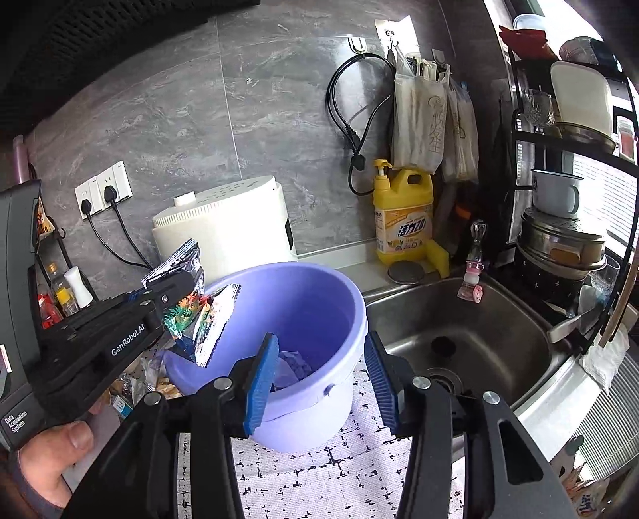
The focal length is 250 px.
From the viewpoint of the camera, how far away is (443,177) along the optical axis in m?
0.49

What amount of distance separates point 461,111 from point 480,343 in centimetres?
53.8

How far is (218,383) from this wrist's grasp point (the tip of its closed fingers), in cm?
6.4

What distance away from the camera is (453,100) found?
1.261ft

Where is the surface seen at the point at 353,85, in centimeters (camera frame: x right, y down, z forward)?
(7.4, -40.9, 41.3)

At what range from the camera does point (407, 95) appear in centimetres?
38.7

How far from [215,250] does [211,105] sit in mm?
338

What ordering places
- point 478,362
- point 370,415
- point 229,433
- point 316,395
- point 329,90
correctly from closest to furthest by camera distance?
point 229,433
point 316,395
point 370,415
point 329,90
point 478,362

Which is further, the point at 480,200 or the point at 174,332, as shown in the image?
the point at 480,200

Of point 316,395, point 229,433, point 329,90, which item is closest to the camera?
point 229,433

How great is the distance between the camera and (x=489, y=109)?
37.5cm

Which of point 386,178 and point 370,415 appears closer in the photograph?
point 370,415

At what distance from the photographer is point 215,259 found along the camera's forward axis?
29.2 cm

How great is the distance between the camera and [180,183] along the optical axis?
1.434 ft

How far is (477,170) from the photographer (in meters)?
0.46

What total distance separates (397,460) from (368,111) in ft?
2.02

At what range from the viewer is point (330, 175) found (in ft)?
1.66

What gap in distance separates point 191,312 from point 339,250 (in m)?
0.45

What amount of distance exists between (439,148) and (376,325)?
40.6 cm

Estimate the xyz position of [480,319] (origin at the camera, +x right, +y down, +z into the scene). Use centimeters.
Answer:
(37.1, 10.4, 47.2)

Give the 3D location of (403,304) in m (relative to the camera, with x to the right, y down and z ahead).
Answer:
(0.179, 0.066, 0.498)

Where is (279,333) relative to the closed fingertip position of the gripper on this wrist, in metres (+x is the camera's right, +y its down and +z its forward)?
(-0.056, 0.046, 0.205)

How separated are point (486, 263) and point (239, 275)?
1.685 feet

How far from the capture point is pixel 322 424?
0.21 m

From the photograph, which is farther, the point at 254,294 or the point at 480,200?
the point at 480,200

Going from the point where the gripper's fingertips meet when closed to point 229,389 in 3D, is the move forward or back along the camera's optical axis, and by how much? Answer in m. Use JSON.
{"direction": "back", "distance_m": 0.054}

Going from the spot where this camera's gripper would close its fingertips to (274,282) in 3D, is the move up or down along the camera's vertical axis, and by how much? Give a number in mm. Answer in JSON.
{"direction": "up", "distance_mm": 25}
